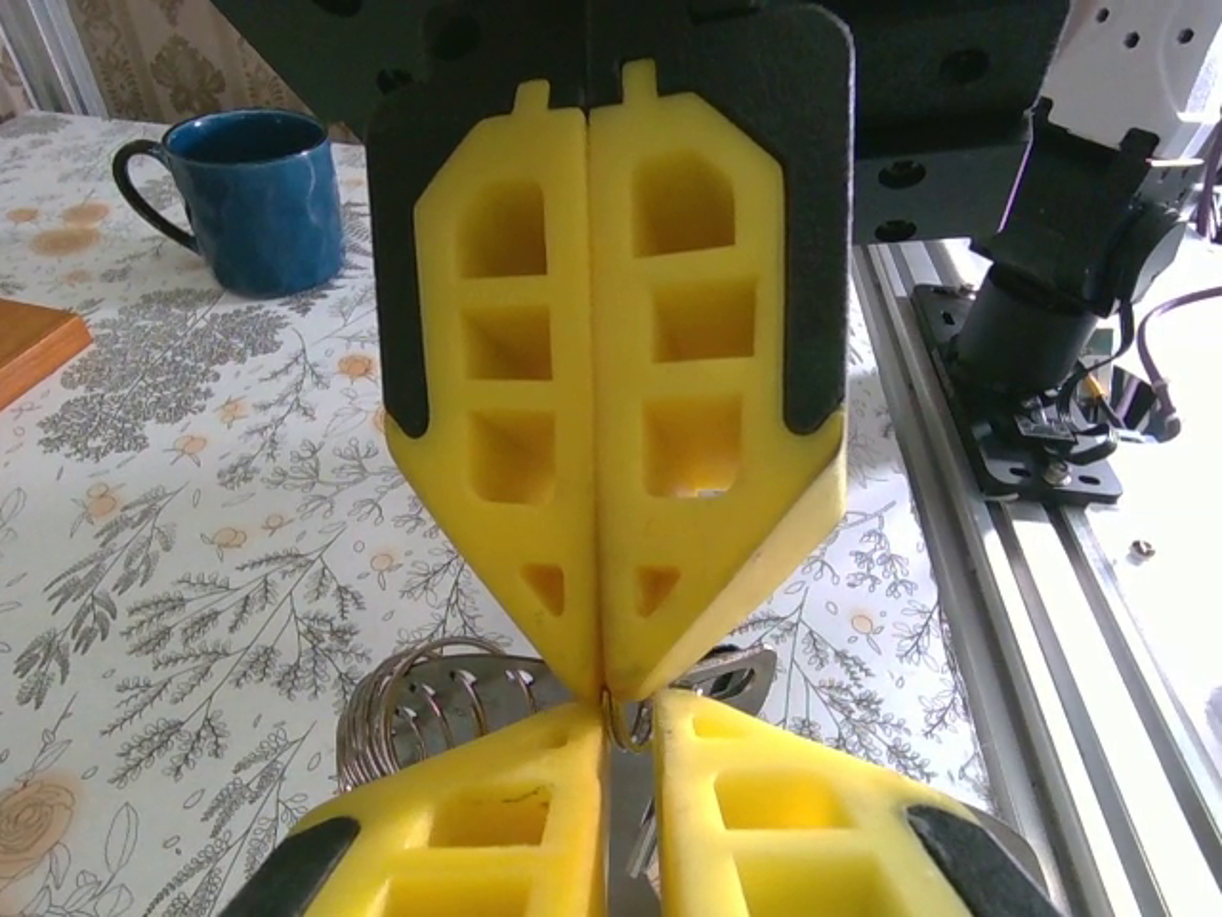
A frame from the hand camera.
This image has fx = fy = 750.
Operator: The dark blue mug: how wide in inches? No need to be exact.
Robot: roughly 5 inches
